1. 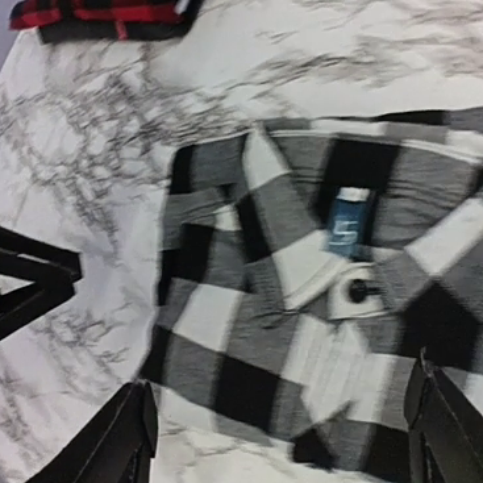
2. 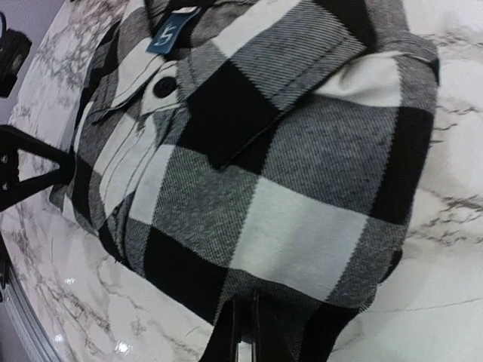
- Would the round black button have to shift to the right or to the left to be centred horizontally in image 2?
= right
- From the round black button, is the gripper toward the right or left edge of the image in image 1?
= left
